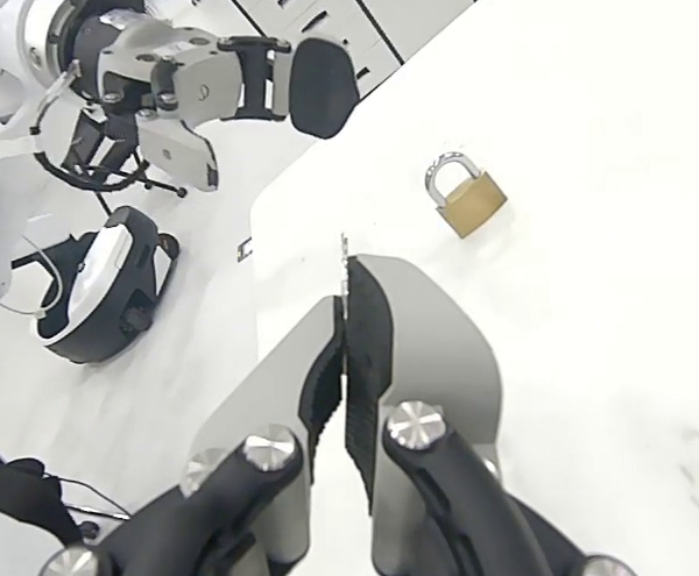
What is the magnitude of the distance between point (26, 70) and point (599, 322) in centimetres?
36.6

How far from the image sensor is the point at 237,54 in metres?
0.319

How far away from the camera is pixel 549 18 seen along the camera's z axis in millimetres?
509

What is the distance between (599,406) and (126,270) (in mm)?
2066

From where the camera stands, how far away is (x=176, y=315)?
212.0 cm

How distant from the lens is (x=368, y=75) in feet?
6.633

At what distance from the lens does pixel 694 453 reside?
0.776ft

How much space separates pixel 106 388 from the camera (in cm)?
213.2

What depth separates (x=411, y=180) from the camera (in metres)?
0.506

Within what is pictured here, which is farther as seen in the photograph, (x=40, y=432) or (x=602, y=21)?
(x=40, y=432)

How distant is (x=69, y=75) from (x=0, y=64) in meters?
0.064

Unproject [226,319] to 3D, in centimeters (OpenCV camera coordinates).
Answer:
(-38.3, 10.9, 186.5)

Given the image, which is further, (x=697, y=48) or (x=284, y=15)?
(x=284, y=15)

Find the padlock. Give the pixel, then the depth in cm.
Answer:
[470,198], 40.1 cm

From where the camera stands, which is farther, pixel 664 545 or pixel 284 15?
pixel 284 15

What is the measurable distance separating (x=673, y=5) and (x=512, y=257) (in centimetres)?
22.7

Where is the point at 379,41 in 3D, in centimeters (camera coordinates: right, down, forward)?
(12.9, -86.1, 197.4)

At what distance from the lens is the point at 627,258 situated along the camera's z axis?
0.313m

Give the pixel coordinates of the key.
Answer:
[345,251]
